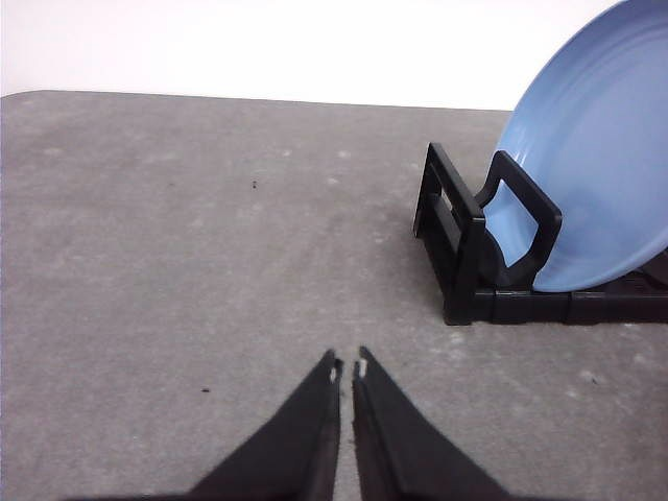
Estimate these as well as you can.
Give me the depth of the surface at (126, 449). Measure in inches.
8.7
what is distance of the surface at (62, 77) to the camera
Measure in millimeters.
672
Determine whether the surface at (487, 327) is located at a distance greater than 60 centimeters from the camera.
no
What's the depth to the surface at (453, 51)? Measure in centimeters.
67.4
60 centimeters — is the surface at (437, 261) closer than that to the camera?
yes
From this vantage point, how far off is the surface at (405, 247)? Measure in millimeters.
388
